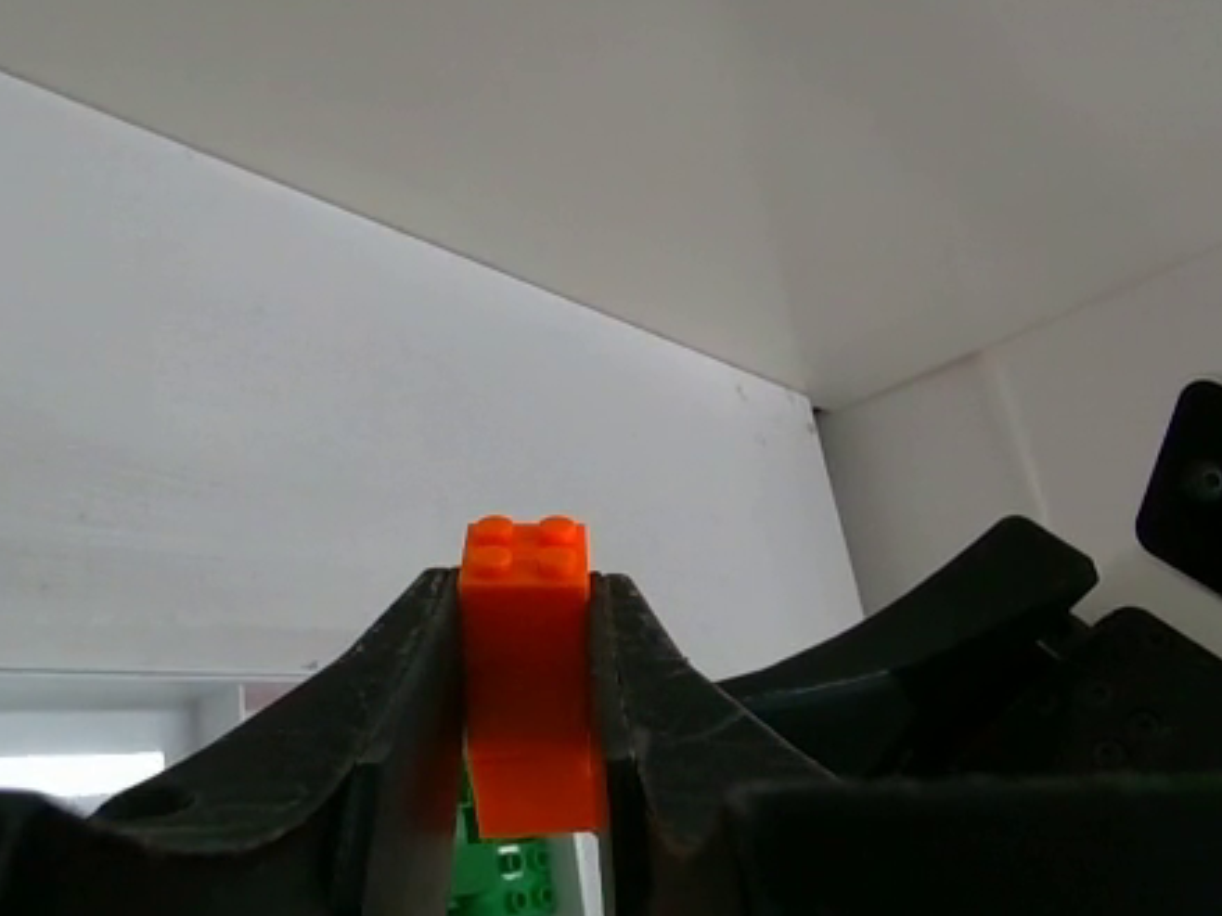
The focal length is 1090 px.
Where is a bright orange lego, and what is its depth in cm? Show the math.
Location: (521, 577)
Opposite edges: (519, 525), (540, 834)
Span in the image = √((540 − 519)² + (834 − 525)²) = 310 px
Actual span ≈ 4.1 cm
Depth = focal length × actual span ÷ span in the image = 1090 × 4.1 ÷ 310 = 14.4 cm
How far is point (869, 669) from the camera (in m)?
0.19
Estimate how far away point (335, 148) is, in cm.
54.7
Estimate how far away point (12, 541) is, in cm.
40.0
